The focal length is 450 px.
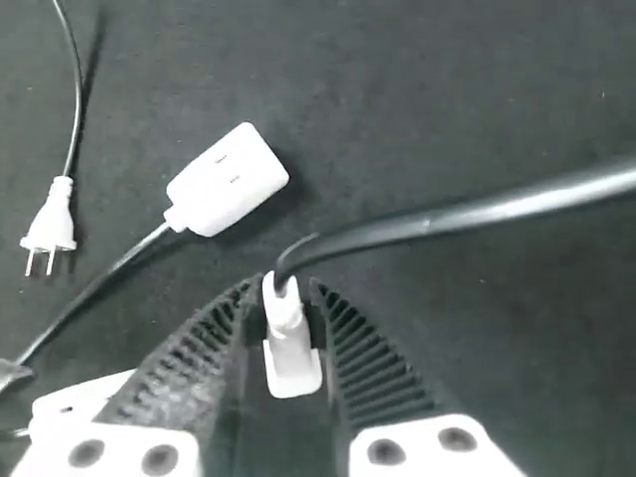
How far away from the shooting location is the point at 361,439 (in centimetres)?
7.6

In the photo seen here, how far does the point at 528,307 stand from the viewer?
178 mm

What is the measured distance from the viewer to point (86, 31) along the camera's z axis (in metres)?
0.26

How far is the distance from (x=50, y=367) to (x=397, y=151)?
0.635 feet

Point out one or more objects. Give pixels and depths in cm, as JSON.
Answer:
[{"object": "loose plug", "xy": [50, 224], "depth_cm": 21.9}, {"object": "white plug", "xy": [290, 349], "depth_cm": 12.5}]

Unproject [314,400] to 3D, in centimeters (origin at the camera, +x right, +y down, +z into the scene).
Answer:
(0.1, 7.1, 18.9)

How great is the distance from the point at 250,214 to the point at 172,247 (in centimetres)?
4.2

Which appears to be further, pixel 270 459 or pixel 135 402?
pixel 270 459

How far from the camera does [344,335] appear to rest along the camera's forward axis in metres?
0.11

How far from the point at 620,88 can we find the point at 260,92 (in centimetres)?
15.8

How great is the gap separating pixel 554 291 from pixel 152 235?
0.17 meters

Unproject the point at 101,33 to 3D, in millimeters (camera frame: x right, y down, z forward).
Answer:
(-117, -111, 253)

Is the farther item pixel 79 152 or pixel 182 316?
pixel 79 152

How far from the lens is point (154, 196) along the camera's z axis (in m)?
0.22

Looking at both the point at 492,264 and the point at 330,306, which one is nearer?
the point at 330,306

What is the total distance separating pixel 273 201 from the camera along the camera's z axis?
0.21 m

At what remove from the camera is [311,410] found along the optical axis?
0.19 metres

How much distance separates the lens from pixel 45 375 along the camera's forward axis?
0.712 feet
